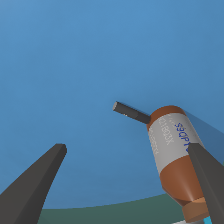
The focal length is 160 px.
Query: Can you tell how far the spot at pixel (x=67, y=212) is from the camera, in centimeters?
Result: 226.9 cm.
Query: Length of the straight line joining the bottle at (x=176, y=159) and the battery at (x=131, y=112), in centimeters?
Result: 7.1 cm.
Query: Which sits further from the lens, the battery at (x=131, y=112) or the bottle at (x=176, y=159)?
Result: The battery.
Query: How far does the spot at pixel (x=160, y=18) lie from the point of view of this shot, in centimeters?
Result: 11.8 cm.
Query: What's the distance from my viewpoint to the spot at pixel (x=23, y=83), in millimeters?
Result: 158 mm.
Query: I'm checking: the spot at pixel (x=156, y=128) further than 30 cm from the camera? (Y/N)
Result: N.
